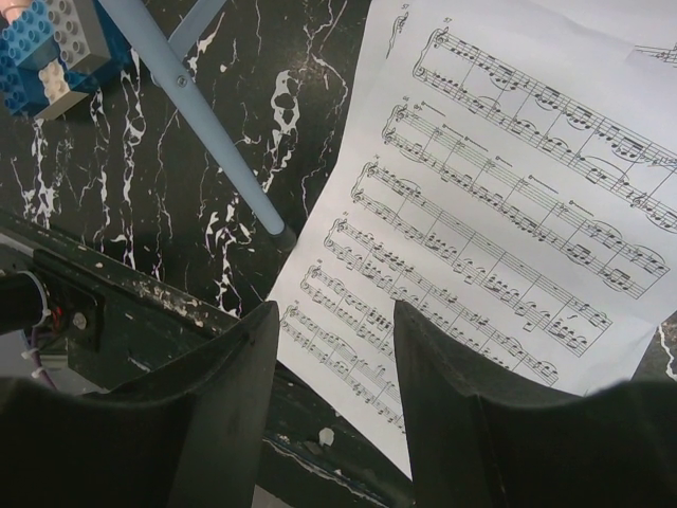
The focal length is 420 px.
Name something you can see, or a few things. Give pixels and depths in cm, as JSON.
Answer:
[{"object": "tripod leg", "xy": [202, 118], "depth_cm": 19.6}, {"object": "pages", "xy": [497, 234], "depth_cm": 24.9}]

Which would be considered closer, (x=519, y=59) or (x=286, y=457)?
(x=519, y=59)

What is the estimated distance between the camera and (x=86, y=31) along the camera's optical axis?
0.325m

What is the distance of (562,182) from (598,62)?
2.41 inches

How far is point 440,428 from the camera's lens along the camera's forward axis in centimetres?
8.0

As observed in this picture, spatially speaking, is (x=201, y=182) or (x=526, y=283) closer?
(x=526, y=283)

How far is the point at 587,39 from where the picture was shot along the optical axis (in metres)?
0.210

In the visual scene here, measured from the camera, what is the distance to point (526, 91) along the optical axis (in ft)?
0.735

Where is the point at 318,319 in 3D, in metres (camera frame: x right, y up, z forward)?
(-0.015, -0.047, 0.320)

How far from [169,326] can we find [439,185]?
292 mm

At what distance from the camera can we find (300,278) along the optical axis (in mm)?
320

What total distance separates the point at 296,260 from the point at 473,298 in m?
0.132

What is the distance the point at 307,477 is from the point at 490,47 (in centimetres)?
35.1

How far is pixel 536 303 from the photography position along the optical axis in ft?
0.814

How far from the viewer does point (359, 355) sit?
310 mm

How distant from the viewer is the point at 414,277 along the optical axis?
11.01 inches

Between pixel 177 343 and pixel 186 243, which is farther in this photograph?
pixel 177 343

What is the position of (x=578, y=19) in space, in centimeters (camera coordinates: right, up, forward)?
(12.3, 12.3, 21.2)
